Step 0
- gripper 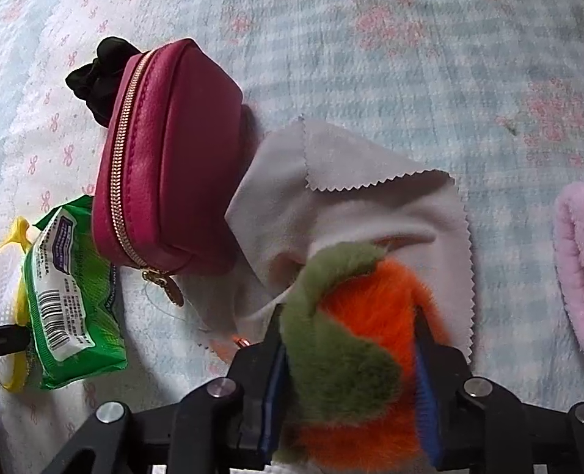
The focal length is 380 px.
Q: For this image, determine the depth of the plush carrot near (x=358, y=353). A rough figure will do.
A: 93 mm
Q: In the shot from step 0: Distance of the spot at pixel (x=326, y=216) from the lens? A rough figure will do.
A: 161 mm
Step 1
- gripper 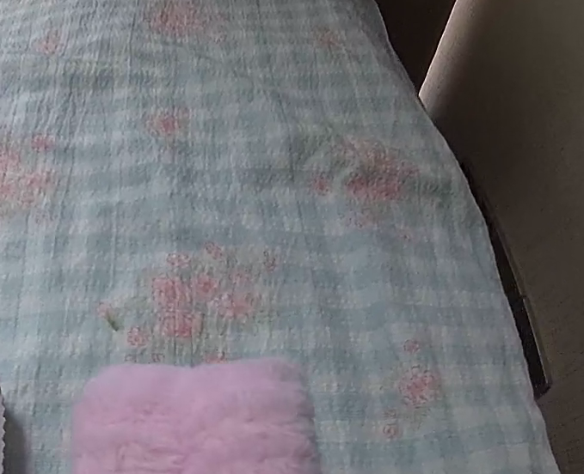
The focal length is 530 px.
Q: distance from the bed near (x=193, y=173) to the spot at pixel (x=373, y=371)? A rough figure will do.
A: 114 mm
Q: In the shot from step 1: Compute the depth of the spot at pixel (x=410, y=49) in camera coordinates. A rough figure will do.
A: 591 mm
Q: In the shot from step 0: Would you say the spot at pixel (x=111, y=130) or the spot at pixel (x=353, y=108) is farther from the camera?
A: the spot at pixel (x=353, y=108)
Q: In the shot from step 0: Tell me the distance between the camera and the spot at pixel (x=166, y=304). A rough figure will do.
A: 184 mm
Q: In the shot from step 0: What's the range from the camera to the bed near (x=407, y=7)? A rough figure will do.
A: 187 mm
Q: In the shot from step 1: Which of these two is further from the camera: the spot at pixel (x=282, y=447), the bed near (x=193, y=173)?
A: the bed near (x=193, y=173)
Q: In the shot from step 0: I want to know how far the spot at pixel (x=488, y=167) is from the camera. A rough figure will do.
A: 156 mm
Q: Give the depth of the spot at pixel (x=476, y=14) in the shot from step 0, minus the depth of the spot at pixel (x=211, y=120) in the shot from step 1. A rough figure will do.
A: -77 mm
